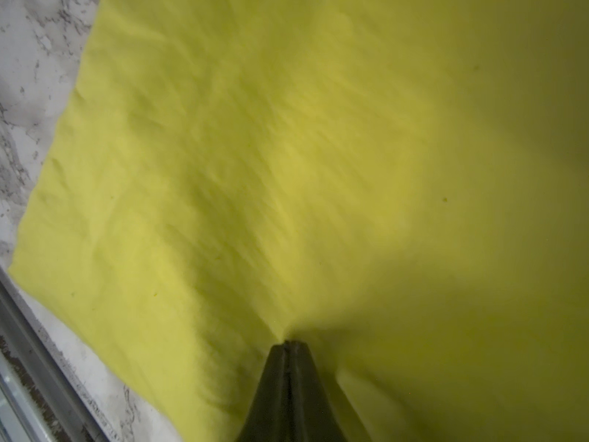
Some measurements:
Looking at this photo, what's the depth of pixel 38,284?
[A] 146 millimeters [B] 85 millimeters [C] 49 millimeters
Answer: A
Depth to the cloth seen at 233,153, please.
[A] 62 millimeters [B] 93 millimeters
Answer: B
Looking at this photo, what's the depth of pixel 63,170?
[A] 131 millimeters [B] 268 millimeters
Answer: A
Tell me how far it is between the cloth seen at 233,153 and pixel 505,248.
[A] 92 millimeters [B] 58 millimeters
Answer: A
